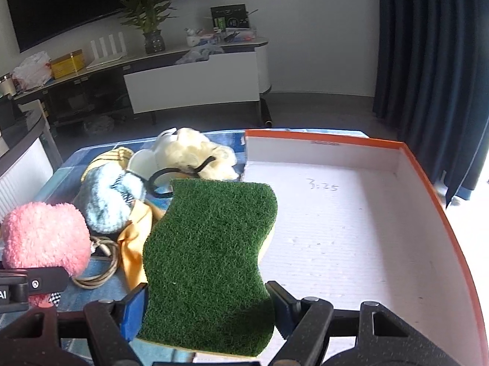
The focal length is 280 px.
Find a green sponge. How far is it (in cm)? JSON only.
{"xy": [209, 298], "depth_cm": 12.0}
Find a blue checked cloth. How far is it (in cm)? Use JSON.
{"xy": [63, 190], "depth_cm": 41.4}
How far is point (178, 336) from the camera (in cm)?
11.3
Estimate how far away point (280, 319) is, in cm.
10.6
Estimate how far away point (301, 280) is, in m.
0.23
